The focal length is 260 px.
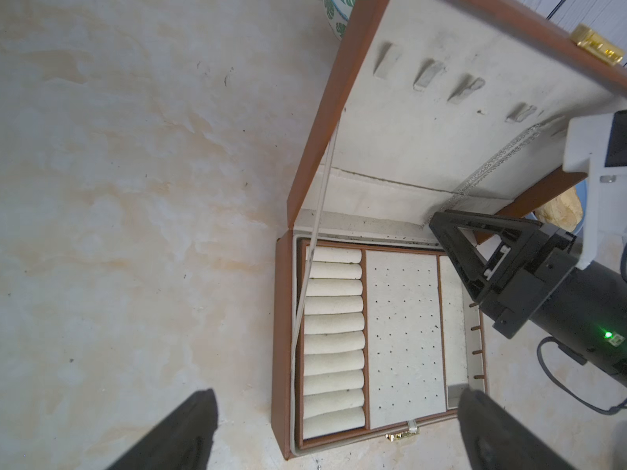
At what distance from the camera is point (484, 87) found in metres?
0.14

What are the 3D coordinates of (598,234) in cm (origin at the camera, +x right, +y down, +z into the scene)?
(16.9, -0.1, 14.5)

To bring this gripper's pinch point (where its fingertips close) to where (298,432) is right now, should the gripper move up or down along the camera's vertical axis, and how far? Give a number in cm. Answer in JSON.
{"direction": "down", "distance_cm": 8.1}

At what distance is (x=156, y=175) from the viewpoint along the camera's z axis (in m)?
0.26

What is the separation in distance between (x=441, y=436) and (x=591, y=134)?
0.33 m

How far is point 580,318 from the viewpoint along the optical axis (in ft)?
0.49

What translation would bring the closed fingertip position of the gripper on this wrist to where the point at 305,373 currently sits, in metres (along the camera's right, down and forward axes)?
(-0.012, 0.045, 0.106)

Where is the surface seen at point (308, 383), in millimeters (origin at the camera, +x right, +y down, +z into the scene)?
(-3, 107, 198)

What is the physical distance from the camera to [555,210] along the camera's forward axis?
0.39 m

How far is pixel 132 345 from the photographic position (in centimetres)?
22.7

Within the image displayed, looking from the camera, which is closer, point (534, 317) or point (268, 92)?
point (534, 317)

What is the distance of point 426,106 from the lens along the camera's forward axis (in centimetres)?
14.6

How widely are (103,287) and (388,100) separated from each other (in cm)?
25.6

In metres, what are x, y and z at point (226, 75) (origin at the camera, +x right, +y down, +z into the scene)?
(-0.092, -0.159, 0.298)

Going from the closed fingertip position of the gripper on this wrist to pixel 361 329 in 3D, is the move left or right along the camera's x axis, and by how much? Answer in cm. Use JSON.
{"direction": "right", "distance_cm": 3.7}

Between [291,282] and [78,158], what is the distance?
208 mm

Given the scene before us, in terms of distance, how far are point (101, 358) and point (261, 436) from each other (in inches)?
5.97

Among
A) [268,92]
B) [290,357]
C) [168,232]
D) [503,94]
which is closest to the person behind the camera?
[503,94]

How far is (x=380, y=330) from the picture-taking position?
0.23 metres

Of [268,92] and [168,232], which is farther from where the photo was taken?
[268,92]

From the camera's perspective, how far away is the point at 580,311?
0.489 ft

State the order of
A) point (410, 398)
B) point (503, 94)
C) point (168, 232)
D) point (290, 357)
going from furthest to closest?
point (168, 232) → point (410, 398) → point (290, 357) → point (503, 94)

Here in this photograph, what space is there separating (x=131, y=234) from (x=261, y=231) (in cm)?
11.2

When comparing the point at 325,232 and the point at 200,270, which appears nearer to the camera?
the point at 325,232

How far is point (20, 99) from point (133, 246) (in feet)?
0.45

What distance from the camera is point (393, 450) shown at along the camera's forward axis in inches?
11.15

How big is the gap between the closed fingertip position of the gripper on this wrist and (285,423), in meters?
0.13
